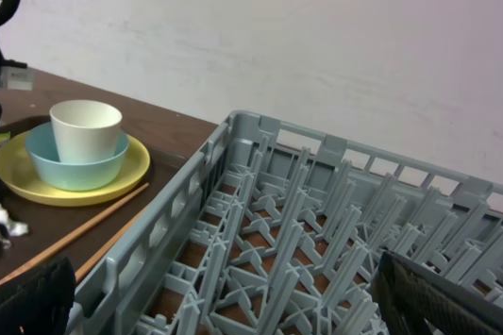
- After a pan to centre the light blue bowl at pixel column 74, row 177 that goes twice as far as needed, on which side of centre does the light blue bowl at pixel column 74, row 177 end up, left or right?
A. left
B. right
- B
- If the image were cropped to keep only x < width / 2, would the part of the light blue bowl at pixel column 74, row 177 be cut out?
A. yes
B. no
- B
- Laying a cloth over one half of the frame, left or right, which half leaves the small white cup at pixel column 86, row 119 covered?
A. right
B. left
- B
